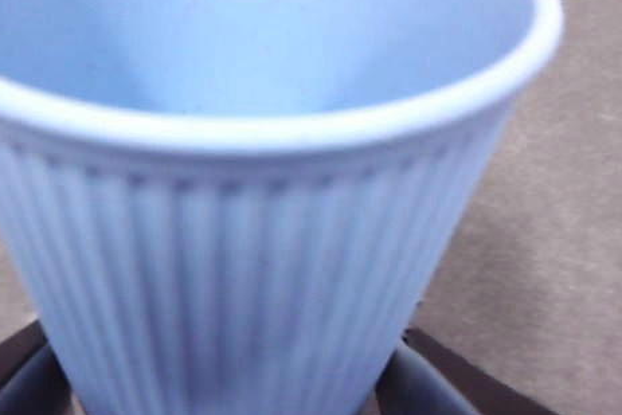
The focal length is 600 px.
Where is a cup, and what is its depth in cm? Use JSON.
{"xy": [229, 100], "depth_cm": 12.1}
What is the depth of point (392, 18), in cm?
9.8
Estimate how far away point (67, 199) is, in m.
0.061
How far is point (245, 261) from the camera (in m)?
0.063
